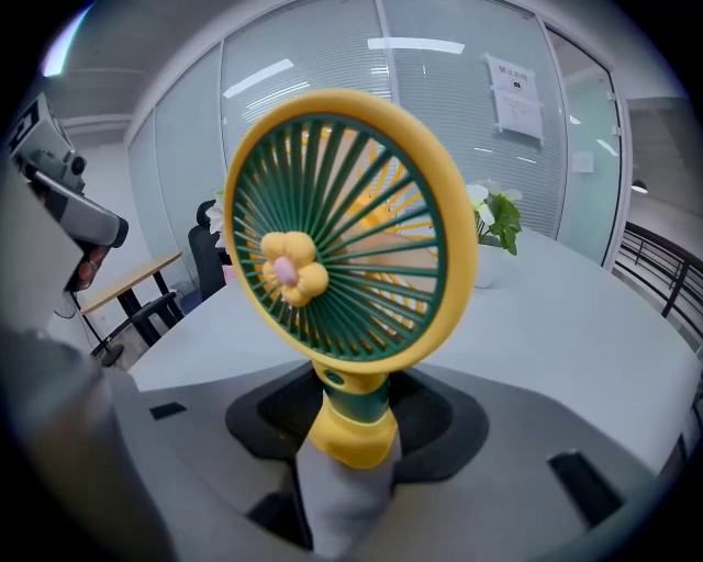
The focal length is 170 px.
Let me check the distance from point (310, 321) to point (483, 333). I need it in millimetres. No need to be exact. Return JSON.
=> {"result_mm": 172}
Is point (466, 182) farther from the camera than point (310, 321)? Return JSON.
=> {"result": true}
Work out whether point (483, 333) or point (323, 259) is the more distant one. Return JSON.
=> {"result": "point (483, 333)"}
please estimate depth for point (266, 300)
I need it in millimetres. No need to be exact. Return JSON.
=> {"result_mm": 76}
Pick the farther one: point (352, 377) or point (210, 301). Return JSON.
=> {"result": "point (210, 301)"}
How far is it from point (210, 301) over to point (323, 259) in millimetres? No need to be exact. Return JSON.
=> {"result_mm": 325}
